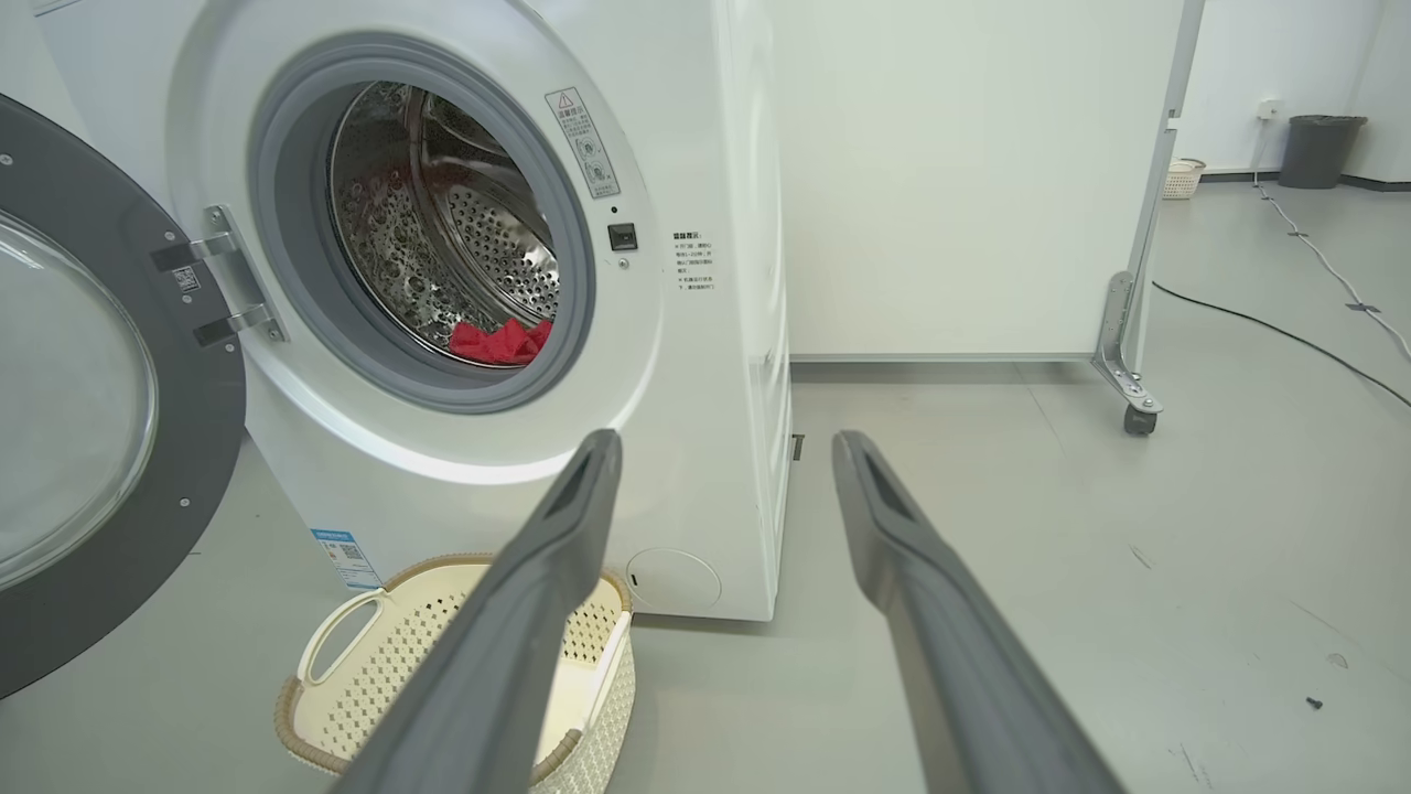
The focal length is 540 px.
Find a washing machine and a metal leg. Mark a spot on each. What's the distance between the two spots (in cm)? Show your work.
Washing machine: at (433, 207), depth ≈ 79.2 cm
Metal leg: at (1139, 422), depth ≈ 83.7 cm
Offset in the image plane ≈ 112.9 cm
Depth offset = 83.7 - 79.2 = 4.5 cm
Distance = √(offset in the image plane² + depth offset²) = √(112.9² + 4.5²) = 113.0 cm
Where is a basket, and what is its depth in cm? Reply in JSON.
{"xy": [331, 707], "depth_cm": 46.4}
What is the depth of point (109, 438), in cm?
39.6
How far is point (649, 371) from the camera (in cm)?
45.8
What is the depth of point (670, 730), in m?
0.531
